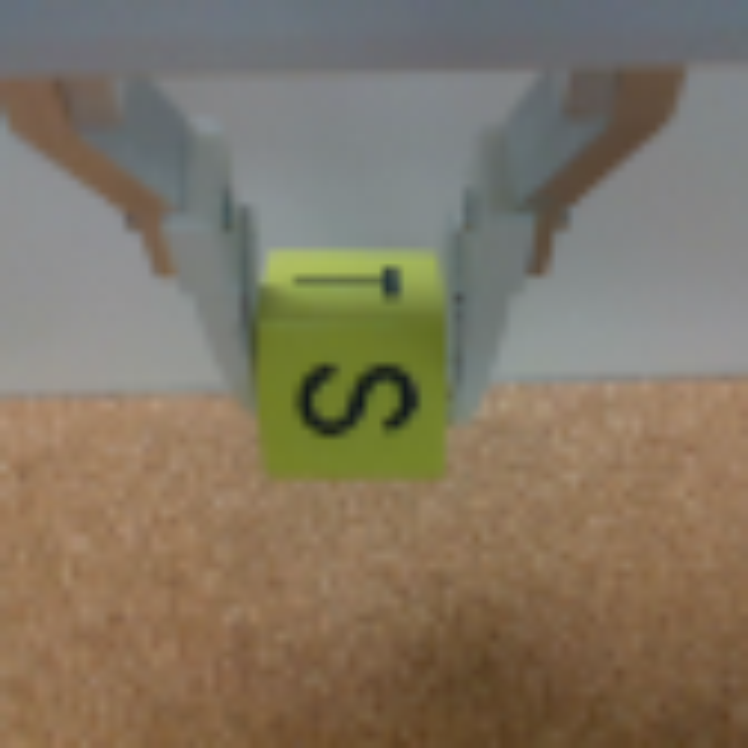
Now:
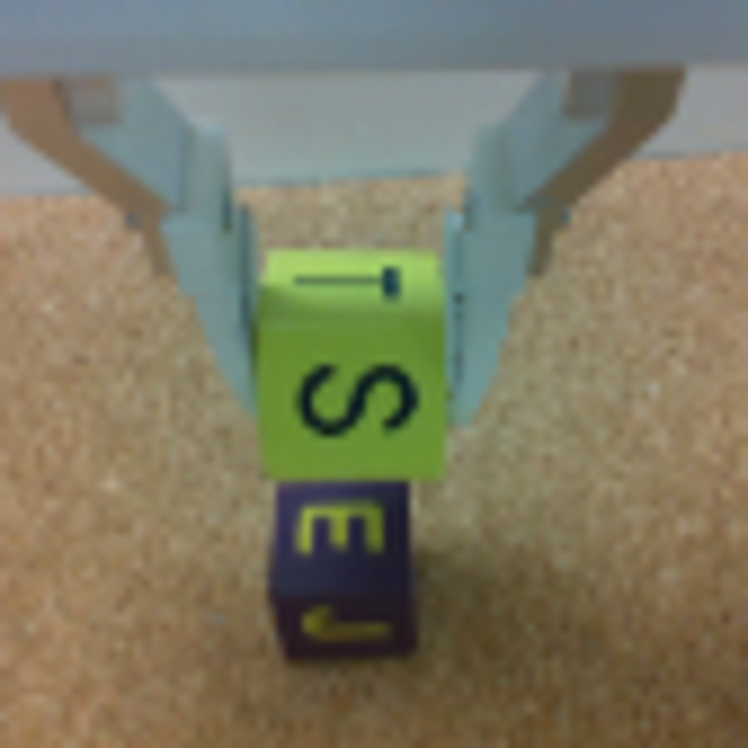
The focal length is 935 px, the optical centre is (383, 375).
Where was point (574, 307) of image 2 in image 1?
[660, 567]
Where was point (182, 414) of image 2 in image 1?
[234, 700]
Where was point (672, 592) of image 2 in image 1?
out of view
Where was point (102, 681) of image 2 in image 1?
out of view
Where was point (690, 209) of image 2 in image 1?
out of view
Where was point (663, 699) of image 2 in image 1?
out of view
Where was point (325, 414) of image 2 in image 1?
moved
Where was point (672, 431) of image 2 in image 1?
out of view
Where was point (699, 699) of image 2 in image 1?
out of view
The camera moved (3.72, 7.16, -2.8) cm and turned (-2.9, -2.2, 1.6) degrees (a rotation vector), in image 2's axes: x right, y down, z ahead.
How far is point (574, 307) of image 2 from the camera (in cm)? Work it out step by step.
In image 1: (660, 567)
Lens distortion: small
Without the rotation = (660, 567) rotated by (2.9, 2.2, -1.6) degrees = (702, 512)
Disparity in y = 512 - 307 = 205 px
Pixels from centre = 512 - 375 = 137 px
Depth = (focal length · move down - pixels from centre · move ahead) / disparity = (935 · 7.16 - 137 · (-2.8)) / 205 = (6694.6 - (-383.6)) / 205 = 7078.2 / 205 = 34.5 cm
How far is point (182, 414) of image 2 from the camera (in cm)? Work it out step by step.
In image 1: (234, 700)
Lens distortion: small
Without the rotation = (234, 700) rotated by (2.9, 2.2, -1.6) degrees = (281, 650)
Disparity in y = 650 - 414 = 236 px
Pixels from centre = 650 - 375 = 275 px
Depth = (focal length · move down - pixels from centre · move ahead) / disparity = (935 · 7.16 - 275 · (-2.8)) / 236 = (6694.6 - (-770)) / 236 = 7464.6 / 236 = 31.6 cm
